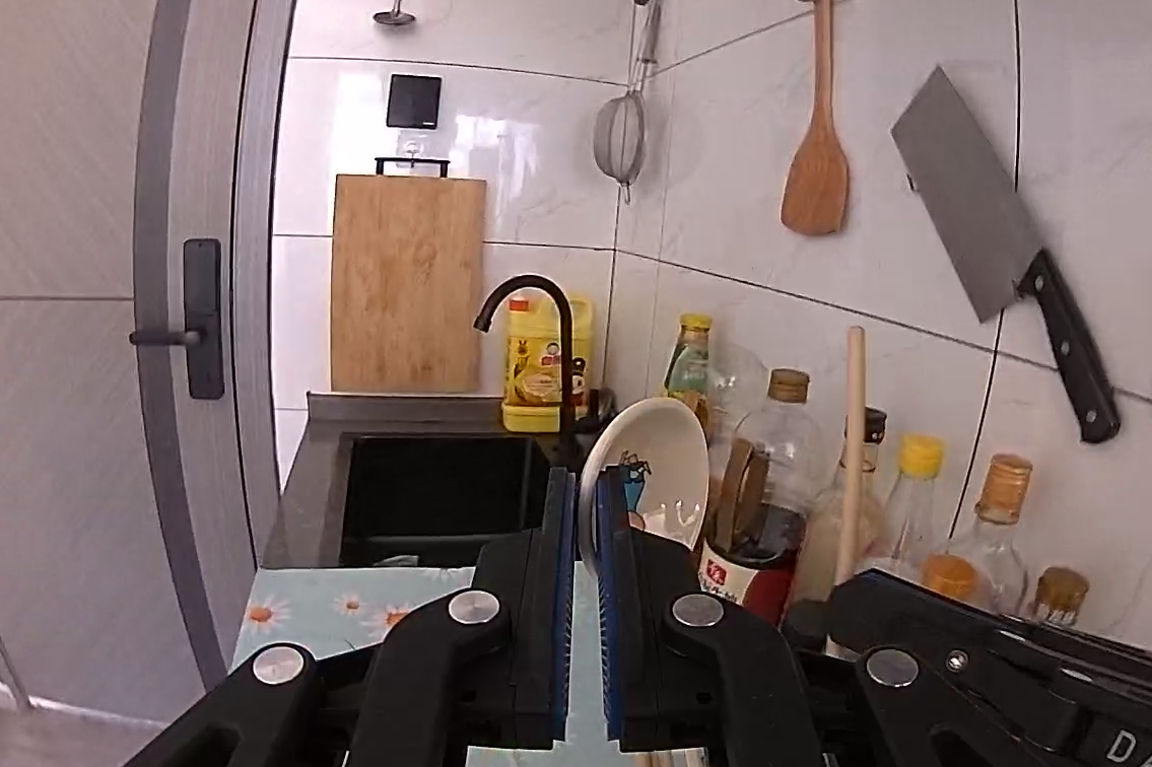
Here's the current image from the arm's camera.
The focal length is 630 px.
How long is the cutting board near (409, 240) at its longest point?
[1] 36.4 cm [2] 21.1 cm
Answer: [1] 36.4 cm
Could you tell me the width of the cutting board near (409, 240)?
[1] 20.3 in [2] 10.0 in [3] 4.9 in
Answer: [2] 10.0 in
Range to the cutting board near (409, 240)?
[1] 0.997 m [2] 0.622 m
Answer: [1] 0.997 m
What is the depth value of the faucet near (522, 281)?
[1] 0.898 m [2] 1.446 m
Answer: [1] 0.898 m
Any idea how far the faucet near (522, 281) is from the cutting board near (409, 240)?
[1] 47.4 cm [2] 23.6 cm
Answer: [2] 23.6 cm
